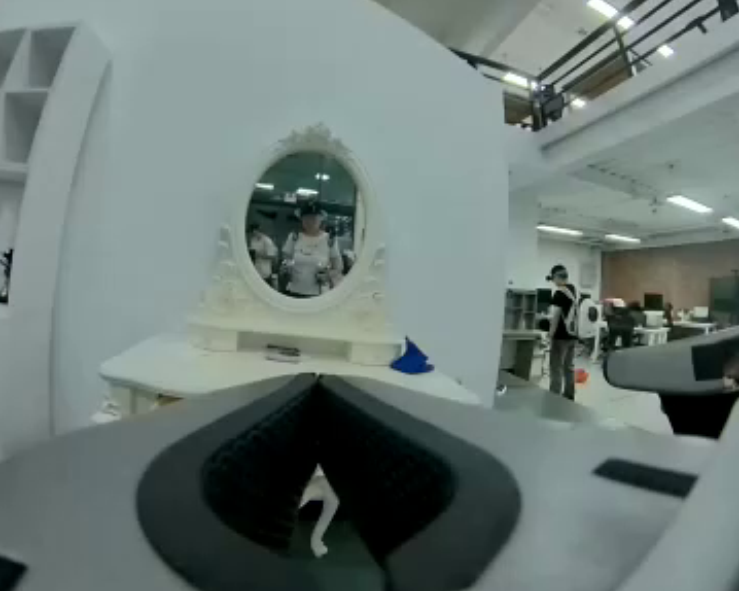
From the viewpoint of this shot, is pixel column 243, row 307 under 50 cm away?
no
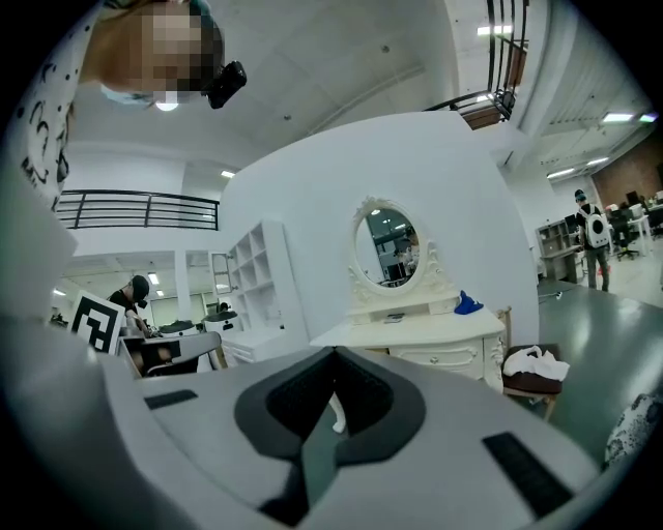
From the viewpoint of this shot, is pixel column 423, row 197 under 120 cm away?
yes
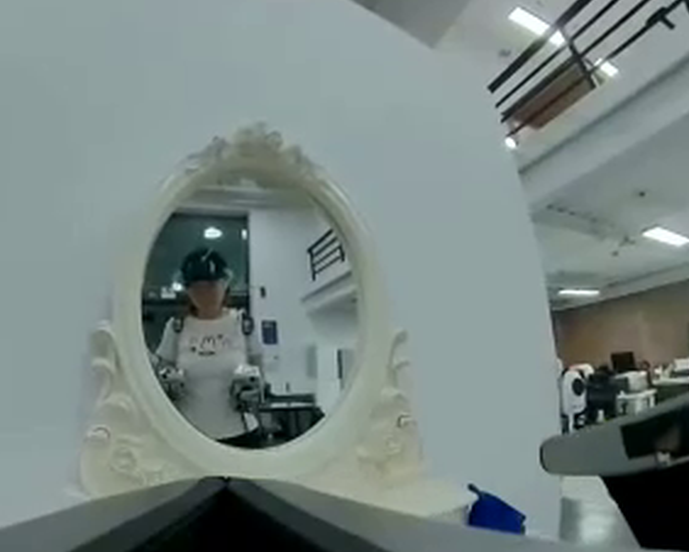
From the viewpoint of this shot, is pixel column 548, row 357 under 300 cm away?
yes
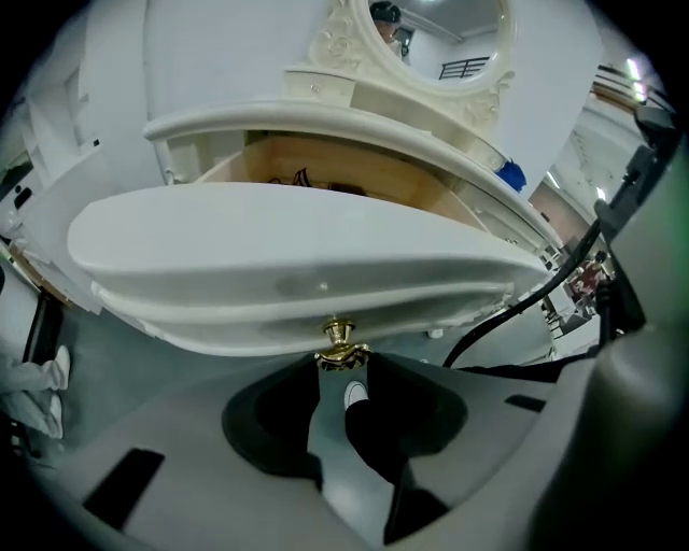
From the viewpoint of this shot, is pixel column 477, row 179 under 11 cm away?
no
